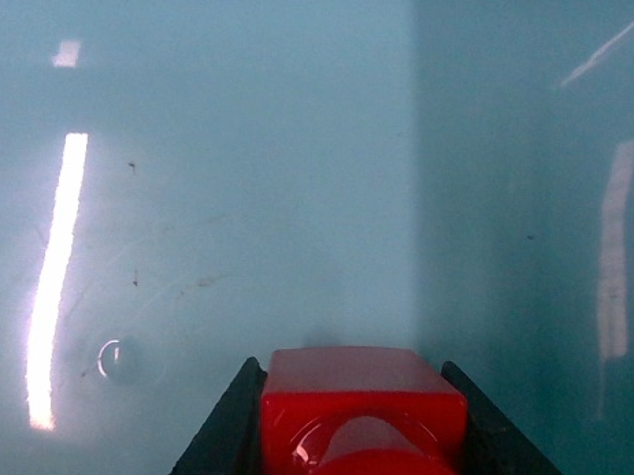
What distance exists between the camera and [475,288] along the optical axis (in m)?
0.13

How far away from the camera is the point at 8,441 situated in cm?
12.4

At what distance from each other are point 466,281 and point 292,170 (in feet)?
0.16

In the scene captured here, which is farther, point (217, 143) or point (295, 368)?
point (217, 143)

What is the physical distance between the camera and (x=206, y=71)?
0.440 ft

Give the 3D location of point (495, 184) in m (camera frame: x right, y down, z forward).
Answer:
(0.043, -0.013, 0.137)

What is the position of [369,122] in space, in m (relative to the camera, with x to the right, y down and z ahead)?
(0.012, -0.028, 0.136)

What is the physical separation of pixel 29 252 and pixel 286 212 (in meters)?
0.06

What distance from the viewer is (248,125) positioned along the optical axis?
133 millimetres

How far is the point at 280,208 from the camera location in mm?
132

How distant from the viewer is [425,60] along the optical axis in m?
0.14

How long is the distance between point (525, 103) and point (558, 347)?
0.06 metres

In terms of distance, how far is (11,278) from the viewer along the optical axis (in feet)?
0.42

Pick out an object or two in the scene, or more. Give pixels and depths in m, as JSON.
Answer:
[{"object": "red block", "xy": [362, 434], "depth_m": 0.072}]

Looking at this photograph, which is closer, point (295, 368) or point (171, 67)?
point (295, 368)

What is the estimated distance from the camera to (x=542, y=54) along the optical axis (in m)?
0.14

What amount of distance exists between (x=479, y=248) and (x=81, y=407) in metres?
0.10
